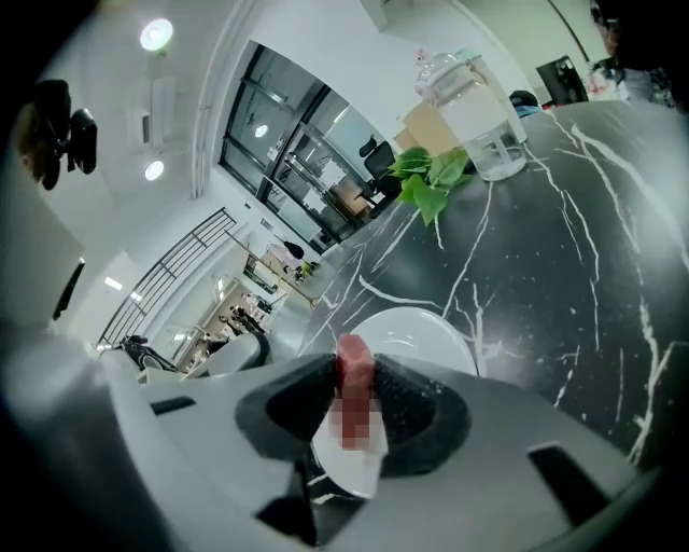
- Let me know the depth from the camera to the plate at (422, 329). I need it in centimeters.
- 12.3 centimeters from the camera.
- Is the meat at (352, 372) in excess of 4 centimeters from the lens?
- yes
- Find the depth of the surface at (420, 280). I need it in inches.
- I'd estimate 7.0 inches.
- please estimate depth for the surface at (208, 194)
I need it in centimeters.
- Close to 412.7 centimeters.
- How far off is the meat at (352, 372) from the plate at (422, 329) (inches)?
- Just about 2.8 inches.
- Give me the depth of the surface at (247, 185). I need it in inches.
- It's about 155.5 inches away.
